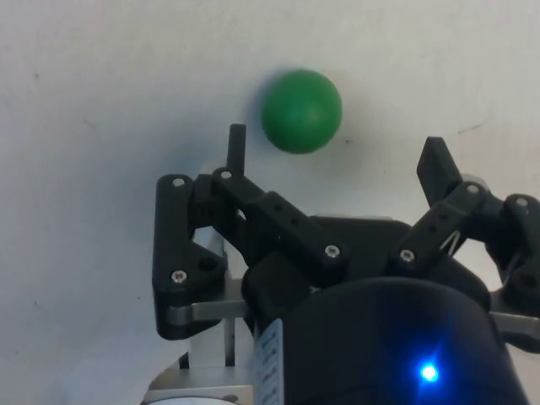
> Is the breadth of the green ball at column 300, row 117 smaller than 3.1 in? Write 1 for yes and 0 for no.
1
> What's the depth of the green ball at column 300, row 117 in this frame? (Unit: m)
Roughly 0.253 m.
